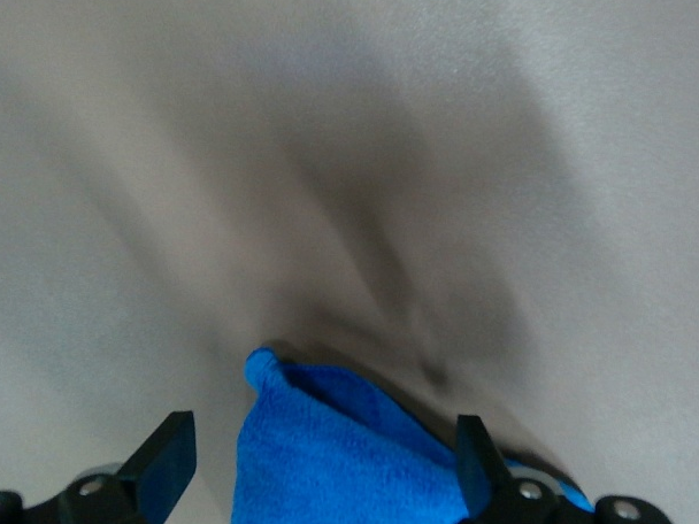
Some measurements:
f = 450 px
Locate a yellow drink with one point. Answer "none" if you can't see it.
none

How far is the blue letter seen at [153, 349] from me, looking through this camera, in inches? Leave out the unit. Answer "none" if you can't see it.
none

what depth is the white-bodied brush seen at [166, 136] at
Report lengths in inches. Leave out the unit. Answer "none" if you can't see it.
none

Length of the straight line joining the towel seen at [333, 468] and point [584, 301], in inches? Leave out the unit. Answer "none" if you can't see it.
4.3

farther from camera: point [122, 371] or point [405, 126]?
point [122, 371]

